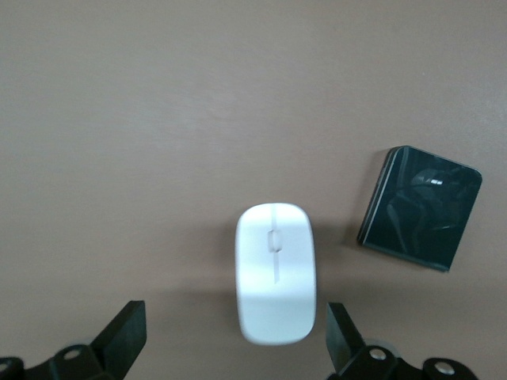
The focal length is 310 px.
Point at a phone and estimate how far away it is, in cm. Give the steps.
Location: (422, 208)
Opposite edges: (401, 258), (438, 156)
Span in pixels = sqrt((438 - 401)**2 + (258 - 156)**2) = 109 px
Actual span ~ 8.2 cm
Depth = focal length * actual span / span in pixels = 310 * 8.2 / 109 = 23.3 cm
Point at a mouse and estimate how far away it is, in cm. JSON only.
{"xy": [274, 271], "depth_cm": 23.4}
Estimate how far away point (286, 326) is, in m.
0.24
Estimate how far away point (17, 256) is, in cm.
24.4
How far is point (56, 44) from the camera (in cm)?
23.2
